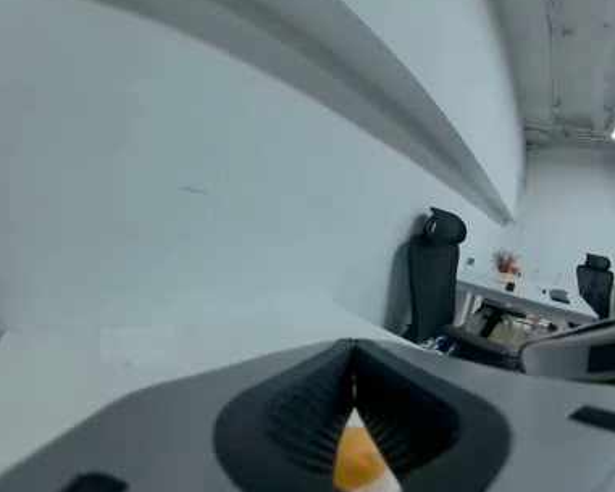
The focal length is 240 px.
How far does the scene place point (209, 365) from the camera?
1.315 ft

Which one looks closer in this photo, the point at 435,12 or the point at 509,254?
the point at 435,12

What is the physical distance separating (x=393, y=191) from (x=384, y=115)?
0.282 meters

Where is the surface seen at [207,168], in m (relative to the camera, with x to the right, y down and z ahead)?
(-0.197, -0.145, 0.454)

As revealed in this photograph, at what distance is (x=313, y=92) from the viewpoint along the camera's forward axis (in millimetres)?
548

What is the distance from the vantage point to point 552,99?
72.67 inches

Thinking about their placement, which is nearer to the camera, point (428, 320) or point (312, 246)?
point (312, 246)

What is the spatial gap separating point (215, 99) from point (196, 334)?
45.9 cm

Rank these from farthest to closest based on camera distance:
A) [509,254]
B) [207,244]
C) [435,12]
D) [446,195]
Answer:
[509,254] > [446,195] > [435,12] > [207,244]

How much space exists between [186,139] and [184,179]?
0.074 m

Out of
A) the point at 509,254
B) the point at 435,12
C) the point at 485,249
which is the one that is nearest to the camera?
the point at 435,12

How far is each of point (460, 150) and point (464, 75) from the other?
14.74 inches

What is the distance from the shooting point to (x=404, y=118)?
79.9 centimetres

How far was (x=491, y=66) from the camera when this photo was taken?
3.465ft

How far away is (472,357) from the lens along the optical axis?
0.662 meters

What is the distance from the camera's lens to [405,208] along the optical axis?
3.119ft

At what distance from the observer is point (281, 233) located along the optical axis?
598 millimetres

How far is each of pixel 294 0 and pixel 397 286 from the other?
1071mm

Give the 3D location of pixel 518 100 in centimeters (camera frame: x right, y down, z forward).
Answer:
(278.8, -195.7, 215.5)

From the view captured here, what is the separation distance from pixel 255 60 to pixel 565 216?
5.231 meters

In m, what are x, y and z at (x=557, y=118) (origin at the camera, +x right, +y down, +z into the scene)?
(3.897, -1.995, 2.278)

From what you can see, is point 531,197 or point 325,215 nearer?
point 325,215

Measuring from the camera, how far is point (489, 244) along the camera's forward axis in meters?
2.486
